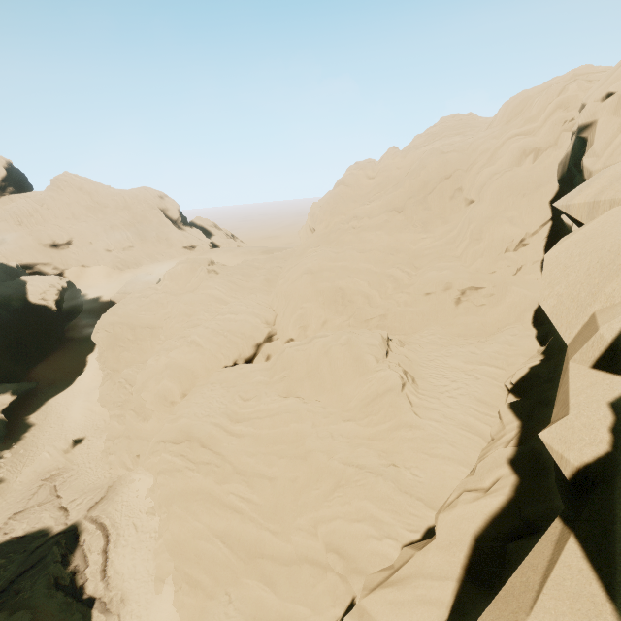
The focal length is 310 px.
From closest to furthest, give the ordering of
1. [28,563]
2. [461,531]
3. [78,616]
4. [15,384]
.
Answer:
[461,531] → [78,616] → [28,563] → [15,384]

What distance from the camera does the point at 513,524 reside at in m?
5.31

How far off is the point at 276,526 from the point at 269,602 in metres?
2.86

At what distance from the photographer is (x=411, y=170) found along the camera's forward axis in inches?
1029

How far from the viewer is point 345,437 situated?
15562mm

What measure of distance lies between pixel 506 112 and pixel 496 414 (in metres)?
23.1

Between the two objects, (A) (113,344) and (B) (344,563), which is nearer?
(B) (344,563)

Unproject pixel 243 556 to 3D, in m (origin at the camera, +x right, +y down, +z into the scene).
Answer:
(-3.45, 12.59, 15.89)

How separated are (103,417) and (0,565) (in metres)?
15.8

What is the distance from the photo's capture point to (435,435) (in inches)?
516

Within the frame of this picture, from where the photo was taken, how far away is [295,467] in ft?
52.9

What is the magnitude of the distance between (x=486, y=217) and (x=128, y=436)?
118ft

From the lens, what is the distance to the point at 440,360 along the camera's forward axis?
18.0 metres

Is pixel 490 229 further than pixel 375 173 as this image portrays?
No

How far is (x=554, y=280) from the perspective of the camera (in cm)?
369

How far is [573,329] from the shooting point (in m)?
3.32

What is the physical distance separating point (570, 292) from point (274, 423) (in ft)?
55.8

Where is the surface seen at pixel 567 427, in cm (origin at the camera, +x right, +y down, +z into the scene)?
(198, 90, 239)

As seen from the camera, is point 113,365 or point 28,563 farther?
point 113,365

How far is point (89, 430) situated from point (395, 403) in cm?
3713

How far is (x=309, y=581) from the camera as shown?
13.9 meters

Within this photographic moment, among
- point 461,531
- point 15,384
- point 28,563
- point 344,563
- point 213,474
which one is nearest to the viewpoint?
point 461,531

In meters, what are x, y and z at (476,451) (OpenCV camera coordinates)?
(6.82, 5.78, 12.72)
